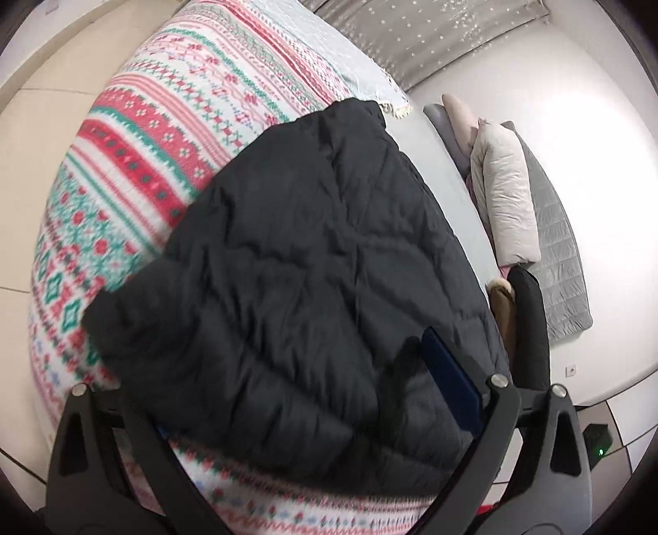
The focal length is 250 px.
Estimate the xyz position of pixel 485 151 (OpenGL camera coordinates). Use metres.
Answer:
(0.926, 0.631, -1.124)

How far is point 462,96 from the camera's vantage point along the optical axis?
1750mm

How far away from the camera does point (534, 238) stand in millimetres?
1086

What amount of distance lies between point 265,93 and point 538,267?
1.716m

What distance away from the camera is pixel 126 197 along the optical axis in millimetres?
84

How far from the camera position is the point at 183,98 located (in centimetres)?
11.9

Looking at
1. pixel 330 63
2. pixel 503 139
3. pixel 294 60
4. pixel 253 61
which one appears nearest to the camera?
pixel 253 61

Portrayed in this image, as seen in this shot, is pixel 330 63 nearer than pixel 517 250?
Yes

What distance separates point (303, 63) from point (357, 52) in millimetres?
616

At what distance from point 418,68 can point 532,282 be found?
6.768ft

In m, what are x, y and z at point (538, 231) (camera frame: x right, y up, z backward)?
(1.465, 0.210, -1.248)

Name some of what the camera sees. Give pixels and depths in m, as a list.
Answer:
- patterned blanket (156,136): 0.101 m

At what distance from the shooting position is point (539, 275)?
118.0 cm

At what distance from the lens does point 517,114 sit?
4.513 ft

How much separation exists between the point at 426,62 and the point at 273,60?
7.293ft

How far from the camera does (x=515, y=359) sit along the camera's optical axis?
46.0 cm

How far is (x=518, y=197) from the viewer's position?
1.069 m

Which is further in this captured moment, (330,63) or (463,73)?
(463,73)
